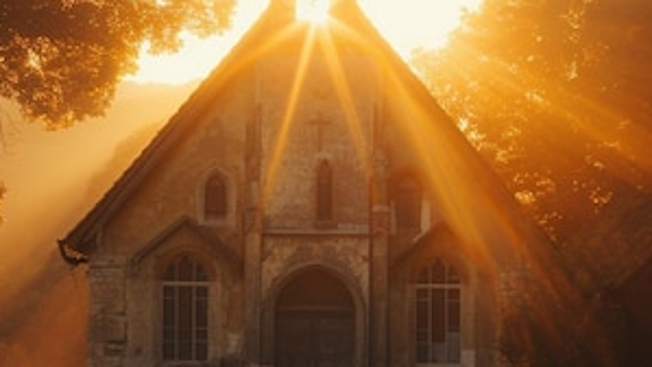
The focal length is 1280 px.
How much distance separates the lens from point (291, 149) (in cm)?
2835

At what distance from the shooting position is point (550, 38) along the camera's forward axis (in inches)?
1571

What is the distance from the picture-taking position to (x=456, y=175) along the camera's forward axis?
28.4m

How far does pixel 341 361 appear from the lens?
2808 cm

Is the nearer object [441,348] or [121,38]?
[121,38]

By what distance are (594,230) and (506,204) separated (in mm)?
6687

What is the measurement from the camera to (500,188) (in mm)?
28029

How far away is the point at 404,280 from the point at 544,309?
4.17m

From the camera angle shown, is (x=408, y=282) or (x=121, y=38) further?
(x=408, y=282)

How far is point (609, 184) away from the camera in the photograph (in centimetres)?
4115

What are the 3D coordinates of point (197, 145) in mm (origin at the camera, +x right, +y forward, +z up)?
(-2845, 28412, 841)

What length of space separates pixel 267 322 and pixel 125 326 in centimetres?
308

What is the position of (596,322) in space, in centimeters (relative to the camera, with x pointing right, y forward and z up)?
(524, 2477, -268)

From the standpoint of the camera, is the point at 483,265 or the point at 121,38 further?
the point at 483,265

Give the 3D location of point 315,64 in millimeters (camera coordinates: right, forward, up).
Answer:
(-243, 28791, 2651)

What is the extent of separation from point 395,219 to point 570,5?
1321cm

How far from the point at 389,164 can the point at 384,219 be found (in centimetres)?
129

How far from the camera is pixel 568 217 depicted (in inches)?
1648

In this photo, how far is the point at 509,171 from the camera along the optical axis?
42.0m

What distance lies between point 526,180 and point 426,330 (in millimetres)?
14900

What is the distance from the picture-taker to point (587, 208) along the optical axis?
4165 cm
